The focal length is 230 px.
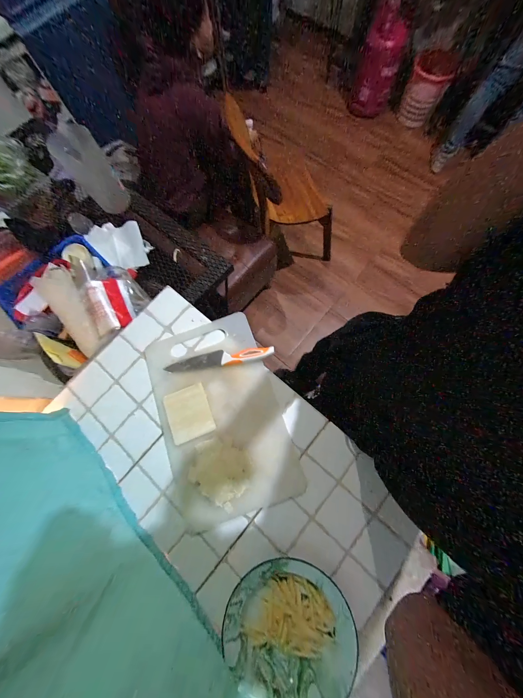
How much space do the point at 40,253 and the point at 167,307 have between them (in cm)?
56.0

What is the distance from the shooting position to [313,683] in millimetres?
360

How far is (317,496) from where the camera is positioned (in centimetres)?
43.8

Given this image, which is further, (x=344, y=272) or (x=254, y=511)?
(x=344, y=272)

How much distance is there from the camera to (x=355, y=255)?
63.82 inches

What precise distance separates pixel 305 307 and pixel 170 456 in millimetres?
1293

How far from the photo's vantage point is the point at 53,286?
1.699 ft

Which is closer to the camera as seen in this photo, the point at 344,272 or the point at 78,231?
the point at 78,231

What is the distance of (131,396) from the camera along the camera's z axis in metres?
0.51

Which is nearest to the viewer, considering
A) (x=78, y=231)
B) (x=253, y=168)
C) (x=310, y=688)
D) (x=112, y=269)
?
(x=310, y=688)

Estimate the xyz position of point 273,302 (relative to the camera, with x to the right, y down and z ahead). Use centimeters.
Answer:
(7.9, -31.0, 152.9)

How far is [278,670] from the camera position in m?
0.37

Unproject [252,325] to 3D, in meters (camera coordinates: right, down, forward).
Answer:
(-0.058, -0.152, 1.477)

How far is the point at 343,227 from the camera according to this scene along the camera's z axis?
169.7 cm

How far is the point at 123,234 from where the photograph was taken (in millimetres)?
798

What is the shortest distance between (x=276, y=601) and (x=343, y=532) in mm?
161

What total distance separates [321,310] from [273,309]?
0.33 meters

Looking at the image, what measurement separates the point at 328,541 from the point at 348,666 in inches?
6.23

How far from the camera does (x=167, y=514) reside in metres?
0.46

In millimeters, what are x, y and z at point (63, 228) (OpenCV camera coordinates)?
(-676, -412, 775)

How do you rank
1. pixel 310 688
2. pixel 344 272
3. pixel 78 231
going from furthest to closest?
pixel 344 272
pixel 78 231
pixel 310 688

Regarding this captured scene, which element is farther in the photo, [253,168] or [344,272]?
[344,272]

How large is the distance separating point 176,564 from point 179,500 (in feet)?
0.35
